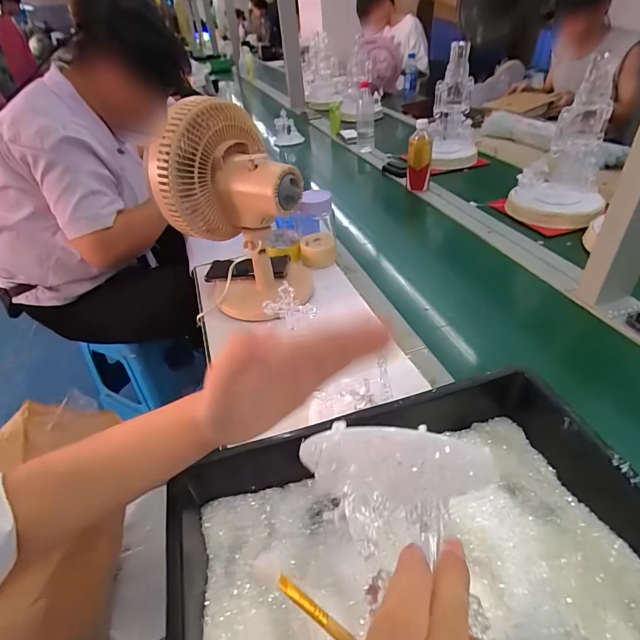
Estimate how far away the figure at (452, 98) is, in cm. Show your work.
Edge pixels: (452, 43), (458, 170)
True span ~ 39.1 cm
Span in pixels = sqrt((458 - 452)**2 + (170 - 43)**2) = 127 px
Focal length ~ 400 px
Distance from the camera = focal length * true span / span in pixels = 400 * 39.1 / 127 = 123.1 cm
